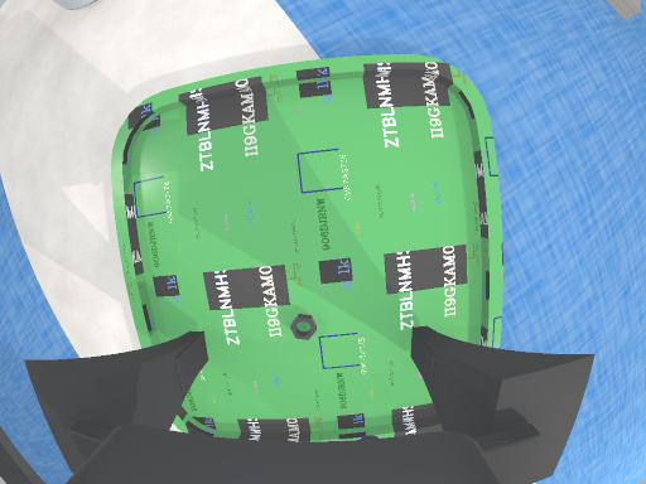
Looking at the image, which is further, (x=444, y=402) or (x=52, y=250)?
(x=52, y=250)

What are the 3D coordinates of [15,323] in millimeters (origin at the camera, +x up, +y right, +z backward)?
(-58, -219, -145)

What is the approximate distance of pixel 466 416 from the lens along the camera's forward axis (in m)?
0.072

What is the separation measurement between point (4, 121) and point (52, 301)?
133 millimetres

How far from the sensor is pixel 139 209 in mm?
129

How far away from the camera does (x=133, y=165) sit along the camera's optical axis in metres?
0.127

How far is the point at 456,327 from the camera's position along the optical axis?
132 millimetres

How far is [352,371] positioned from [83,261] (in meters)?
0.150

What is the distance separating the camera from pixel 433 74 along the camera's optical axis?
11.5cm

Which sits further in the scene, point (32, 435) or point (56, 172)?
point (32, 435)

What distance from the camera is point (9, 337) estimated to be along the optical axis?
14.7 centimetres

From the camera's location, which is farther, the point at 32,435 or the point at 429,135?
the point at 32,435

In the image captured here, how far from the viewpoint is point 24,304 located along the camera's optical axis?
142 millimetres

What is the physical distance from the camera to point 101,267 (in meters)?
0.136

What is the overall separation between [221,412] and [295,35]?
0.609 ft

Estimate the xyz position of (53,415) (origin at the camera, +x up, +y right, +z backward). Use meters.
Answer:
(-0.051, -0.079, -0.059)

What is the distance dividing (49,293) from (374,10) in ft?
0.771

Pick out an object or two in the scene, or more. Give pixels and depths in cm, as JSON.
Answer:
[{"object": "tray", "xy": [316, 233], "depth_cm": 12.9}, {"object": "nut", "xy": [298, 332], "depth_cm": 13.1}]
